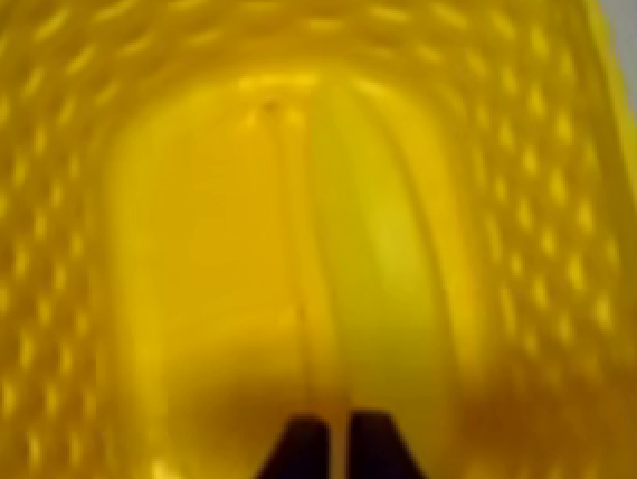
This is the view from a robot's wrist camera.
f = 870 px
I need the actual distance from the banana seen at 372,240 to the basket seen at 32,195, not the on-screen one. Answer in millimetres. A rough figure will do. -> 118
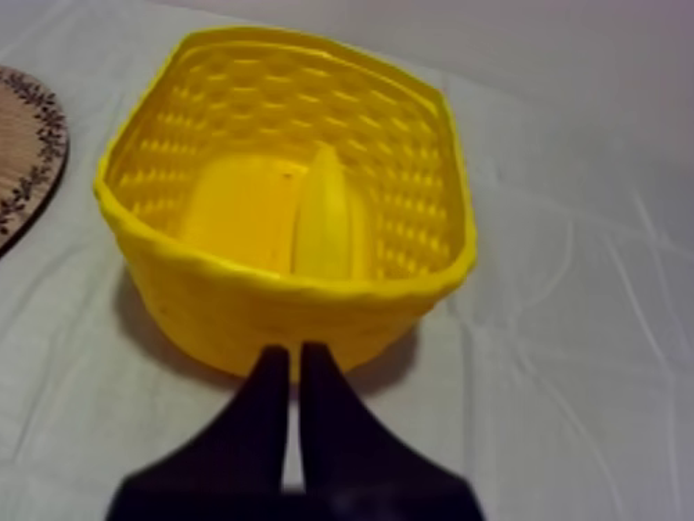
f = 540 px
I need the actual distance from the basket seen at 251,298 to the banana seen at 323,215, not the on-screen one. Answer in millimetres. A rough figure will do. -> 177
